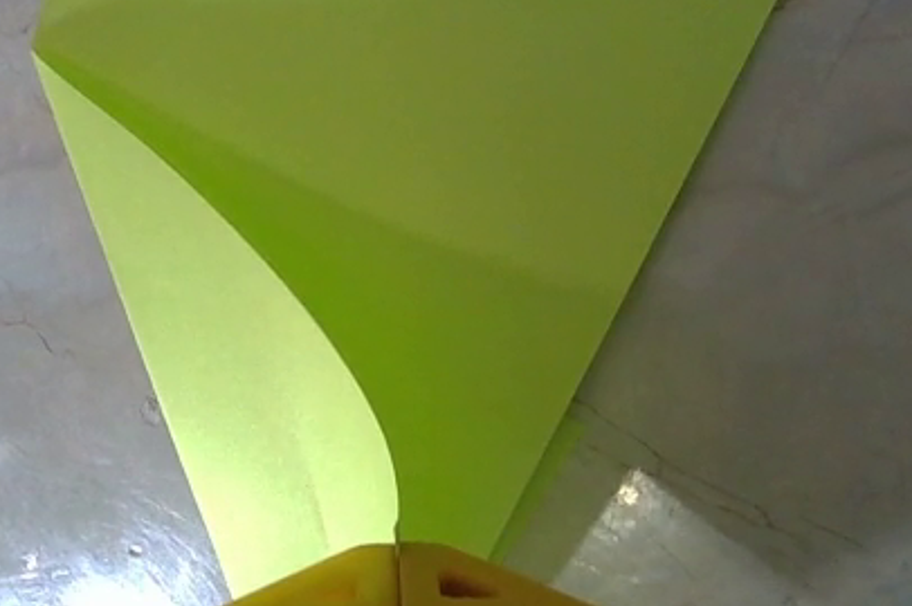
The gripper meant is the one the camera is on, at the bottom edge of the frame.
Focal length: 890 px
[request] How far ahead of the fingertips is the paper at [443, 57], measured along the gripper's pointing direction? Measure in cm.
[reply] 4.4
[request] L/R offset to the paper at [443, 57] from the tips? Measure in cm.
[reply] 0.6 to the right
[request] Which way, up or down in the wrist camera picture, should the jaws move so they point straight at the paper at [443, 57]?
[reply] up
